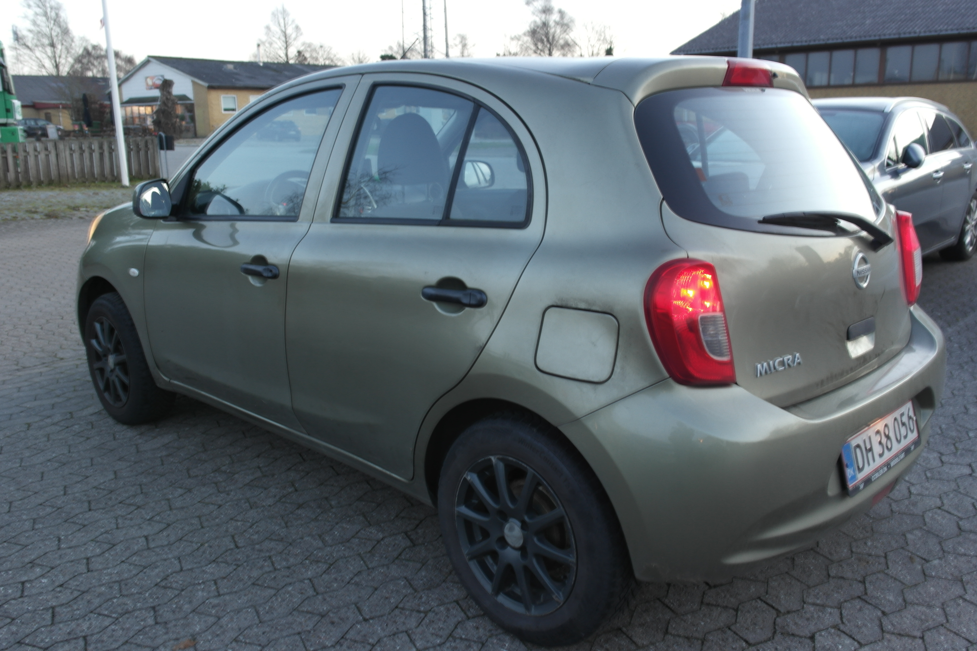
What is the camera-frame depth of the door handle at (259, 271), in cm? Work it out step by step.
Edge pixels: (240, 269), (279, 272)
Real size across the line of sight ≈ 12.9 cm
Apparent size = √((279 − 240)² + (272 − 269)²) = 39 px
Focal length ≈ 810 px
Depth = focal length × real size ÷ apparent size = 810 × 12.9 ÷ 39 = 267.9 cm
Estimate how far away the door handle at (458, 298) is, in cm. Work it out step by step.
Edge pixels: (421, 293), (487, 298)
Real size across the line of sight ≈ 16.7 cm
Apparent size = √((487 − 421)² + (298 − 293)²) = 66 px
Depth = focal length × real size ÷ apparent size = 810 × 16.7 ÷ 66 = 205.0 cm
